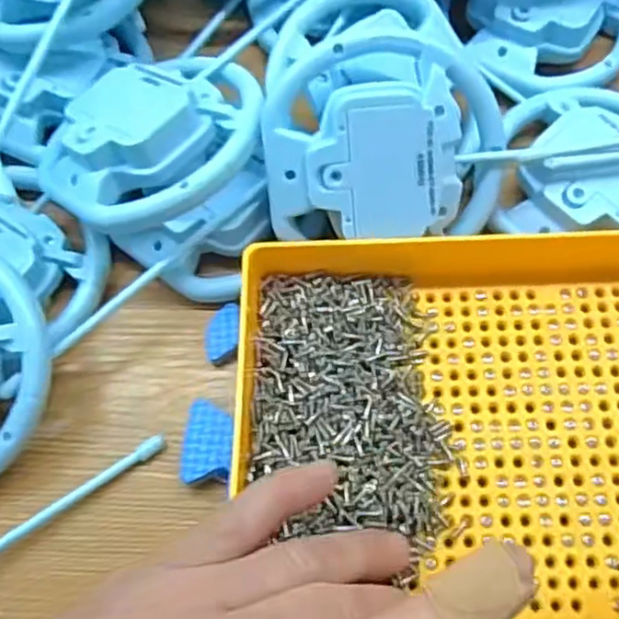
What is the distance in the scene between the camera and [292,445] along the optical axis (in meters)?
0.252

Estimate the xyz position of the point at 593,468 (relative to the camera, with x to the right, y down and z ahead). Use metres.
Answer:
(0.106, 0.059, 0.255)

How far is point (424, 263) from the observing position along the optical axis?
0.298m

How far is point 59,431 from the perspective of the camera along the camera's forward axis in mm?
305

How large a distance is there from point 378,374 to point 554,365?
0.071 metres

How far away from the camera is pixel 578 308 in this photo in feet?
0.929

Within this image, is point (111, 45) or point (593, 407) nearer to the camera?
point (593, 407)

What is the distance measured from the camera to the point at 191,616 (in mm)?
178

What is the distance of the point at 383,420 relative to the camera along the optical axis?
0.260 m

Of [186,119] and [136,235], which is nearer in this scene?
[186,119]

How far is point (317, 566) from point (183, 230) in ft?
0.522

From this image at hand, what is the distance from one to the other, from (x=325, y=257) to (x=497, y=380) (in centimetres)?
8.6

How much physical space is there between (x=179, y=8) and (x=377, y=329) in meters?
0.231

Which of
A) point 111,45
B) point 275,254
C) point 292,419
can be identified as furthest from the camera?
point 111,45

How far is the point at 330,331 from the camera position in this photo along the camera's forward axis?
27.7 cm

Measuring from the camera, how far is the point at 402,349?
0.916 feet

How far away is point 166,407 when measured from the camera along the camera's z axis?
300 millimetres

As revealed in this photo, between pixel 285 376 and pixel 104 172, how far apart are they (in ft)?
0.372

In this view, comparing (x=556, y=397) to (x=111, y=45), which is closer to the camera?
(x=556, y=397)

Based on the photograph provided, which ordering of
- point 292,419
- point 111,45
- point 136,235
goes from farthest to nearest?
point 111,45 → point 136,235 → point 292,419

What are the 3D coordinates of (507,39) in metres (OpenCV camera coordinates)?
(0.099, -0.135, 0.339)

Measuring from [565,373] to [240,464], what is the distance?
13.2 centimetres

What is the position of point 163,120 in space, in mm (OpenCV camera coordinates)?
(-59, -77, 280)
